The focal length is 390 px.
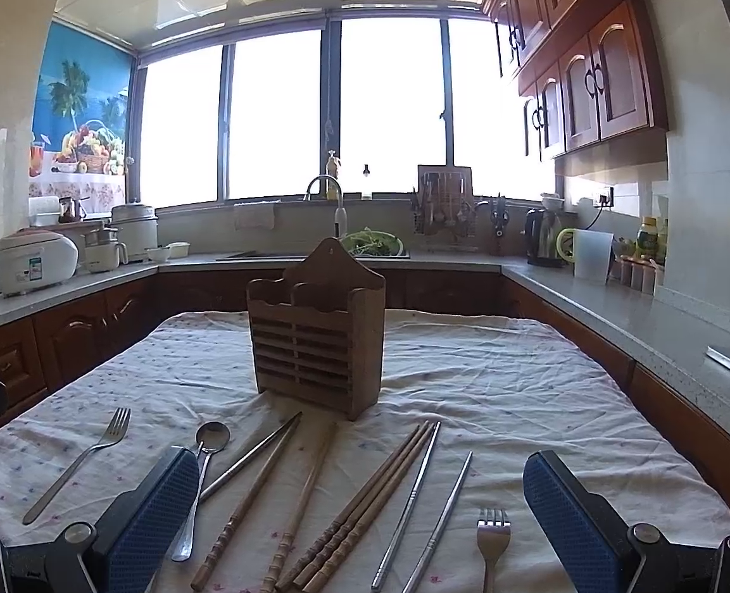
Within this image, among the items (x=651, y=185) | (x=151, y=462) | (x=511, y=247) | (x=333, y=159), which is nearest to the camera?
(x=151, y=462)

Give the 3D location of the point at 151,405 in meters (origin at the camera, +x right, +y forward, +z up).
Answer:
(-0.256, 0.401, -0.125)

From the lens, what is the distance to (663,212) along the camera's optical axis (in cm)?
104.0

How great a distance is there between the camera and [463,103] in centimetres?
198.5

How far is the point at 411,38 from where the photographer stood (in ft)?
6.37

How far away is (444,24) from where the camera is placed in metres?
1.88

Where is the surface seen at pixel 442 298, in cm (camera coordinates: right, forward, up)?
(29.2, 144.6, -0.5)

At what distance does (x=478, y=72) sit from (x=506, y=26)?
1.356 ft

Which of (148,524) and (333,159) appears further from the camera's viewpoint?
(333,159)

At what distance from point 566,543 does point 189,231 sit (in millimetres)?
2297

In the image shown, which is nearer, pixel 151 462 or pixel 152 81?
pixel 151 462

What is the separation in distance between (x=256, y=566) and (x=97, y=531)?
7.41 inches

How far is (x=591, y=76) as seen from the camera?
1002 millimetres

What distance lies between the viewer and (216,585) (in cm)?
17.6

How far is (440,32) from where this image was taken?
1.91 meters

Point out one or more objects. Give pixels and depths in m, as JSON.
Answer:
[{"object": "fork", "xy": [79, 464], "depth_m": 0.272}, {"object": "brown wooden utensil holder", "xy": [318, 340], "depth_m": 0.401}, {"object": "spoon", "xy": [213, 436], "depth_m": 0.342}, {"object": "flowered cloth", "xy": [509, 385], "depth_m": 0.473}]

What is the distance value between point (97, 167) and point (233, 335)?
1.98 meters

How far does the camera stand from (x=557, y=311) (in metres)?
0.84
